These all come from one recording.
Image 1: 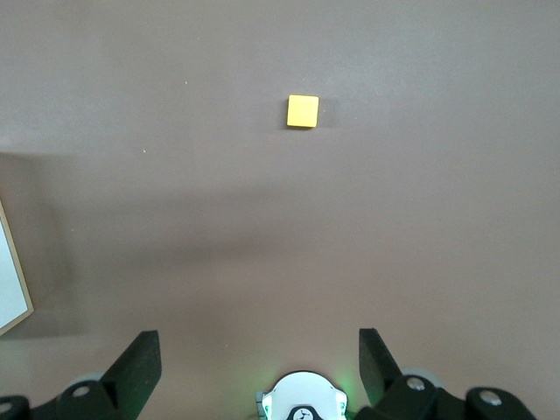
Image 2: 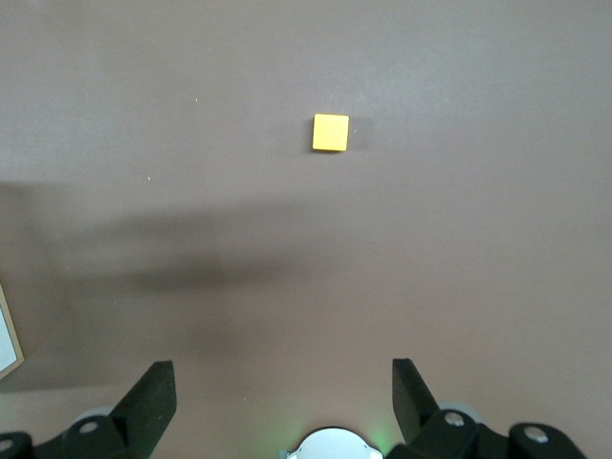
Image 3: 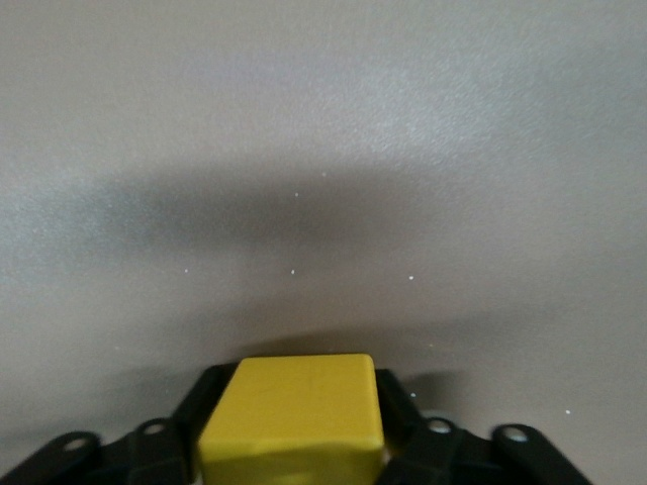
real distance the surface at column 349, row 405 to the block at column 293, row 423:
2 cm.
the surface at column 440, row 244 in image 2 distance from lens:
62 cm.
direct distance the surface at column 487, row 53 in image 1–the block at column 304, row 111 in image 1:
33 cm.
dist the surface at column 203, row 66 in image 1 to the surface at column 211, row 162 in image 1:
17 cm.
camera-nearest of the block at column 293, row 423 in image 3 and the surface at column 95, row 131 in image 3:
The block at column 293, row 423 in image 3.
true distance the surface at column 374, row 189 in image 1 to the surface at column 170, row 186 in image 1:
39 cm.
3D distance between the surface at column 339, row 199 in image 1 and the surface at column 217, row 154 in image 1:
25 cm.
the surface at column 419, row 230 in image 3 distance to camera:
14 cm.
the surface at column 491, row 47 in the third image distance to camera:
13 cm.
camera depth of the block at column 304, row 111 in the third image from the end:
59 cm.
